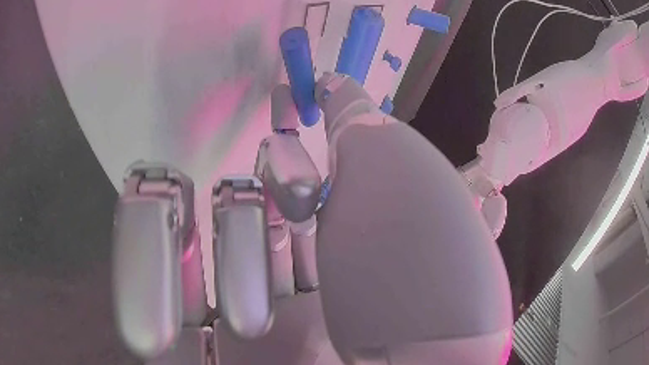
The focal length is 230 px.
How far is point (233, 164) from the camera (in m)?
0.154
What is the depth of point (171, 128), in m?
0.098
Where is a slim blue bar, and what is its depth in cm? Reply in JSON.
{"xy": [362, 41], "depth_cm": 13.9}
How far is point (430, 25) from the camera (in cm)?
21.1
